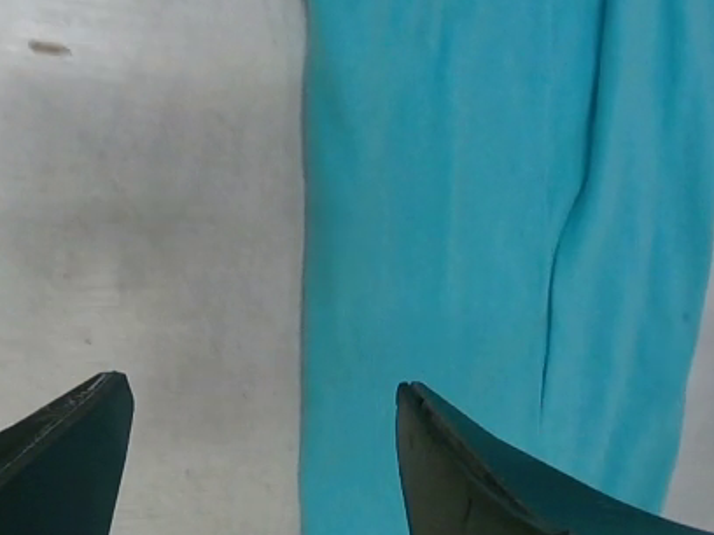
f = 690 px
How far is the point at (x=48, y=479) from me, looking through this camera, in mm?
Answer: ~95mm.
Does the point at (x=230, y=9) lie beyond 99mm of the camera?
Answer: Yep.
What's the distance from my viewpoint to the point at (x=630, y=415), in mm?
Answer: ~370mm.
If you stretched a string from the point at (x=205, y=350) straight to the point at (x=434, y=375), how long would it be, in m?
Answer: ~0.107m.
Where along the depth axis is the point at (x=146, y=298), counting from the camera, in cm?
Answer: ~25.3cm.
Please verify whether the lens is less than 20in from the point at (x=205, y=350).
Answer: Yep.
